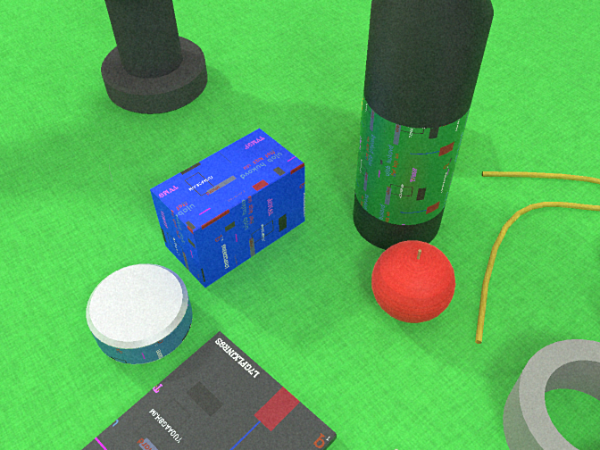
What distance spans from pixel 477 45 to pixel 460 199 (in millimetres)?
233

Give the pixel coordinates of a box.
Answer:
(230, 205)

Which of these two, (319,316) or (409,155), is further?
(319,316)

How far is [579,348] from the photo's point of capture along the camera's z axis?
0.468 metres

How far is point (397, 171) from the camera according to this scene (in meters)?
0.513

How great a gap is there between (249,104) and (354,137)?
5.43 inches

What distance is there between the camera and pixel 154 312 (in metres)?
0.507

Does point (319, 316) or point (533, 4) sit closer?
point (319, 316)

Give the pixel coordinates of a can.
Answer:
(139,313)

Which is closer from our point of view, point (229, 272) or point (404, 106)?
point (404, 106)

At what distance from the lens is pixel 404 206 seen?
0.542 m

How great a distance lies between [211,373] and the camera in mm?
499

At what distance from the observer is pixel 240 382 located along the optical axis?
19.45 inches

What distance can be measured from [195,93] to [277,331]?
340 mm

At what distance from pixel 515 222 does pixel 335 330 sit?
0.733ft

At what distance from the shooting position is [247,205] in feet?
1.754

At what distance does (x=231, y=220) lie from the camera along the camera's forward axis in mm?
531

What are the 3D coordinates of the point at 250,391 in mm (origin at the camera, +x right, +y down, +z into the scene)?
(-40, 133, 489)

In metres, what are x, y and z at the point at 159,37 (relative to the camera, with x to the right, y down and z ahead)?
(-0.157, -0.210, 0.684)
